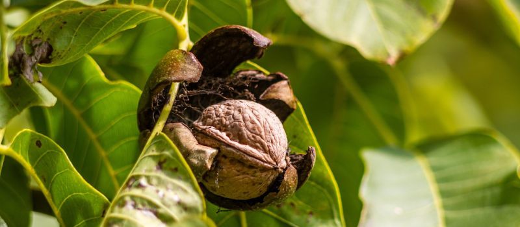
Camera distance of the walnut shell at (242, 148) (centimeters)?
~32.1 centimeters
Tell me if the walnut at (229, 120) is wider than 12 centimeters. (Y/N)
N
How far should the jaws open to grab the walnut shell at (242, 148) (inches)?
~1.3 inches
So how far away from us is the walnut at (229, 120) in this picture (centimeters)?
~32.9 centimeters
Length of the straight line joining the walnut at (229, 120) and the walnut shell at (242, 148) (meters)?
~0.013 meters
